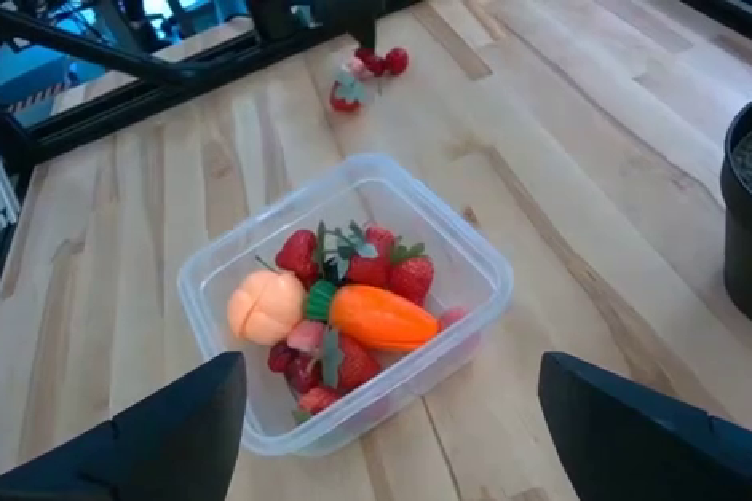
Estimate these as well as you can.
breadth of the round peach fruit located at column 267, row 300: 0.05 m
